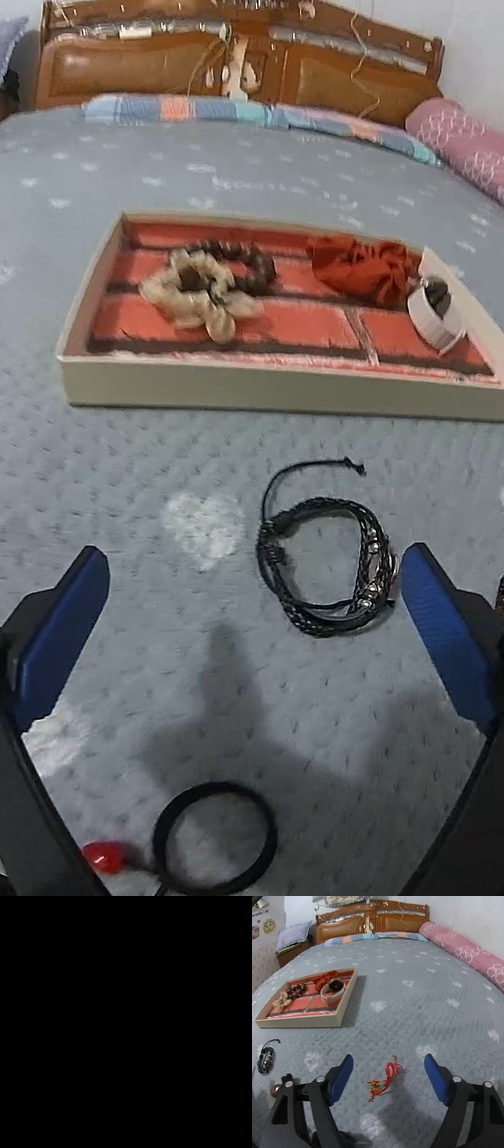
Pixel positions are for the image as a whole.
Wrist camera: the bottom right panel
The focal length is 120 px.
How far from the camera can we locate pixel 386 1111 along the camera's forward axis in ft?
0.398

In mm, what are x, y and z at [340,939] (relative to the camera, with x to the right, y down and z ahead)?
(-468, -977, 1137)

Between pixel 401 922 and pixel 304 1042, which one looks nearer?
pixel 304 1042

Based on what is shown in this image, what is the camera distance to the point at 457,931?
2.452 ft

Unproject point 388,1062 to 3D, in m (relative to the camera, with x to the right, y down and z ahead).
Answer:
(0.016, 0.061, 0.174)

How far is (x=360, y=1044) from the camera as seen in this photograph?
0.201 meters

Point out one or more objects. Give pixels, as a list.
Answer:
- pink bolster (490, 971)
- wooden headboard (372, 917)
- red cord charm (386, 1078)

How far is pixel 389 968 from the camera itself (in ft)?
1.401

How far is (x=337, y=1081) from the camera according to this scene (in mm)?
74

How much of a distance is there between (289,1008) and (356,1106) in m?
0.326

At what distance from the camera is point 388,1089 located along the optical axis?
14.5 cm

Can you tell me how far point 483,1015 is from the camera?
0.221m

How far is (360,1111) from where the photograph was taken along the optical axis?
0.404ft

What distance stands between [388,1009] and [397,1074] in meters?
0.142

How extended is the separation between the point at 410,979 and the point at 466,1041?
250mm

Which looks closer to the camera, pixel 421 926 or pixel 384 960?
pixel 384 960

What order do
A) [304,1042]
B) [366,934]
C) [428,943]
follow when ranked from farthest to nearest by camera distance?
1. [366,934]
2. [428,943]
3. [304,1042]

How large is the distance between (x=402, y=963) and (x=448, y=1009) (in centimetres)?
31.5
